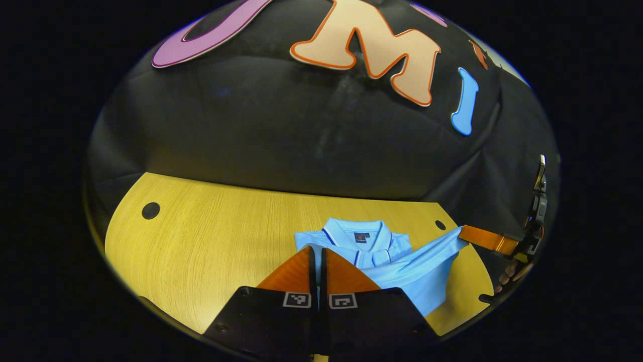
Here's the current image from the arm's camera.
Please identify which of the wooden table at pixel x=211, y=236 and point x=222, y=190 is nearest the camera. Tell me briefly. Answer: The wooden table at pixel x=211, y=236, by the look of it.
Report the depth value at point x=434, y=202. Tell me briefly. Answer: Roughly 55.7 centimetres.
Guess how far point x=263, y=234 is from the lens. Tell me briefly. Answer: About 26.1 centimetres from the camera.
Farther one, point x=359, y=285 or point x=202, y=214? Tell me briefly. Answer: Point x=202, y=214, I'd say.
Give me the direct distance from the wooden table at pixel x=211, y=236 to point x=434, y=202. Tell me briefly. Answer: I'd say 75.2 centimetres.
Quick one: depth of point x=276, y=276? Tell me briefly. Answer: Roughly 8.6 centimetres from the viewpoint.
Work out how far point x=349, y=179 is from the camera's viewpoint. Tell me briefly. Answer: Maybe 38.0 centimetres.
